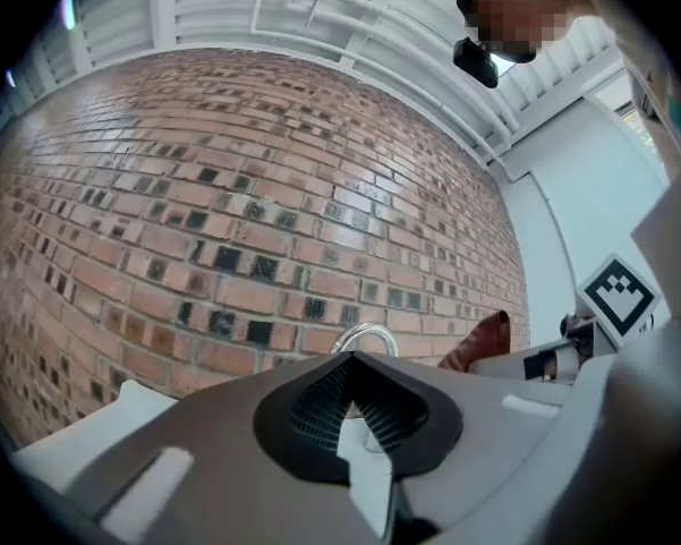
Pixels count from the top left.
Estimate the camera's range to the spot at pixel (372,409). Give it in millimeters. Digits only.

84

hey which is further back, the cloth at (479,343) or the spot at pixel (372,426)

cloth at (479,343)

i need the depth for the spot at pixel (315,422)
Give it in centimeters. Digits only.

6.8

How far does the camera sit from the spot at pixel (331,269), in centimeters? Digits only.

38.0

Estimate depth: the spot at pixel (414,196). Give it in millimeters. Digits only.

555

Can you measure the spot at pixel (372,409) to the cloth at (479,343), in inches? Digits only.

5.7

